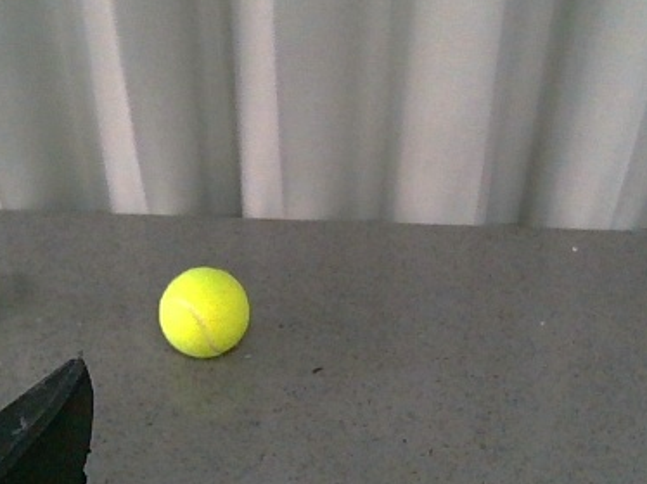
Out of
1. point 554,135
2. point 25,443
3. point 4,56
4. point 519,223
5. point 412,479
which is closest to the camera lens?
point 25,443

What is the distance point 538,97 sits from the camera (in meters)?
0.70

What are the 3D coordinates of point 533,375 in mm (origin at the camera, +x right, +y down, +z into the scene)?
(160, 102, 529)

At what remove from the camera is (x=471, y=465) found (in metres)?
0.45

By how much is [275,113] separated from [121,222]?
20.5 centimetres

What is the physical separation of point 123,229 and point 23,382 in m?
0.24

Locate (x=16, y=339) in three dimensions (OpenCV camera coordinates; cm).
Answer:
(-24.8, 7.9, 55.2)

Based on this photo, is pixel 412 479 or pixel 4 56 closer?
pixel 412 479

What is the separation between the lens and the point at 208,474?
17.31 inches

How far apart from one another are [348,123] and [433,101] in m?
0.09

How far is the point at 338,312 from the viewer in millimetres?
593

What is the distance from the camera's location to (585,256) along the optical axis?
68.5 centimetres

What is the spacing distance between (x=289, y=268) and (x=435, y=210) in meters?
0.18

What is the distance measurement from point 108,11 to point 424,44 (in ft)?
0.95

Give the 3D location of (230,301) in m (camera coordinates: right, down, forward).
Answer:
(-0.070, 0.045, 0.522)

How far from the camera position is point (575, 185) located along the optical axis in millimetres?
716

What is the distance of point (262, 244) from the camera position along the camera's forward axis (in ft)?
2.27

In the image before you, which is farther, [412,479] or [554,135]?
[554,135]

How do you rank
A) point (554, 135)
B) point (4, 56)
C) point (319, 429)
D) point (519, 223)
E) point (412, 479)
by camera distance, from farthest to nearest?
point (519, 223) > point (554, 135) > point (4, 56) > point (319, 429) > point (412, 479)

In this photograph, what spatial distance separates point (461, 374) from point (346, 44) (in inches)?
12.79

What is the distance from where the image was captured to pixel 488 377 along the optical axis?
20.68 inches

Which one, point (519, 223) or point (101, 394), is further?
point (519, 223)

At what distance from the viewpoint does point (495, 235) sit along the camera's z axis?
716 mm
